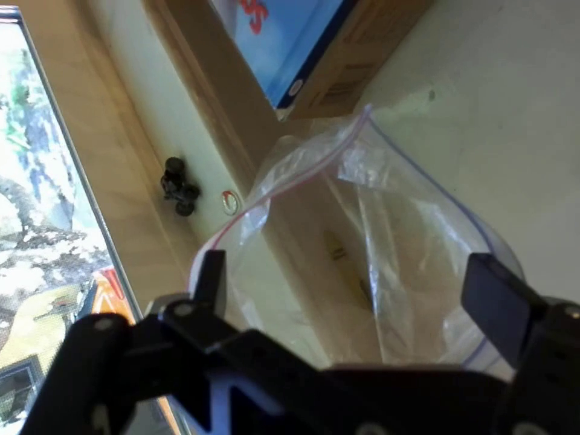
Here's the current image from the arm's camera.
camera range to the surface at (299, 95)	234mm
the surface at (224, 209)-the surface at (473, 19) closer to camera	the surface at (473, 19)
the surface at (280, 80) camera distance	229mm
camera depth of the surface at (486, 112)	219mm
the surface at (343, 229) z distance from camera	308mm
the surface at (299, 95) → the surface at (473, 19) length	88mm
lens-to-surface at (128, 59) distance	352mm
